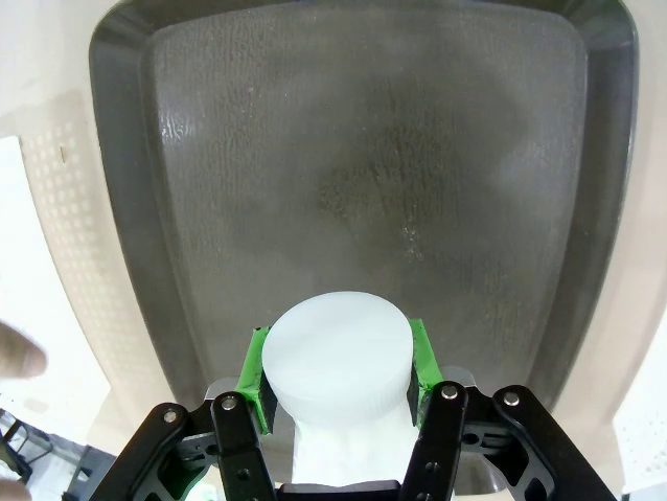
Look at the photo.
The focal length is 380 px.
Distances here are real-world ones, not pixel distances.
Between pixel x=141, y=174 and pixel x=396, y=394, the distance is 7.1 inches.
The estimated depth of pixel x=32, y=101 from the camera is 7.9 inches.
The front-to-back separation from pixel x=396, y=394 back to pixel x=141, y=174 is 3.3 inches.
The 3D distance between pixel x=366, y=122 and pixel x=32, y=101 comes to 9.6 inches.
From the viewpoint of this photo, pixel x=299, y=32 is 6.5 inches away.
